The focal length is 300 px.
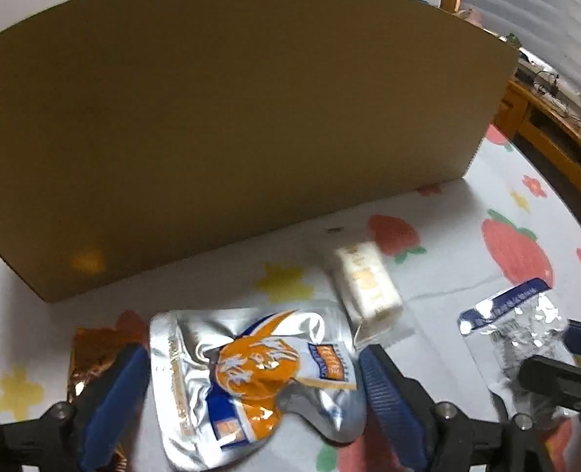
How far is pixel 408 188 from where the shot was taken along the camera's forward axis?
0.189m

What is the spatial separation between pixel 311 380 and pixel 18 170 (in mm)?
121

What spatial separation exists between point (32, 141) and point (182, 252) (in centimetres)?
8.7

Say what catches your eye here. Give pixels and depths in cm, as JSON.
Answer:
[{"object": "copper-brown foil wrapper", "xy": [94, 358], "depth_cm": 9.6}, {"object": "desk", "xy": [444, 285], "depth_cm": 14.7}]

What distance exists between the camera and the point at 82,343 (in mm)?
100

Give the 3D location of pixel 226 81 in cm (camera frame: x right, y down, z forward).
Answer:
(-1.8, -4.8, 8.2)

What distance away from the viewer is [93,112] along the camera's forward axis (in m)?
0.067

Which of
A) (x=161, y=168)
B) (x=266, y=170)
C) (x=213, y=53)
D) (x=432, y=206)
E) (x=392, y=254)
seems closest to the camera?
(x=213, y=53)

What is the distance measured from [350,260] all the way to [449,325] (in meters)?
0.063

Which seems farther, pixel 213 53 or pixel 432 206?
pixel 432 206

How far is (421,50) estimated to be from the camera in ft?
0.337

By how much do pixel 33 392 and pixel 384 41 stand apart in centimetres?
20.7

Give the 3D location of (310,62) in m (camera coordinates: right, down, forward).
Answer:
(0.008, -0.059, 0.090)

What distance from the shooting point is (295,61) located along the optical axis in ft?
0.286

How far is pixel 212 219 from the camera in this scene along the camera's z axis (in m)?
0.128

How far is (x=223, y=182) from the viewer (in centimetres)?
11.5

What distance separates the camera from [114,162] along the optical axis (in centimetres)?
8.4

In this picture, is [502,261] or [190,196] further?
[502,261]
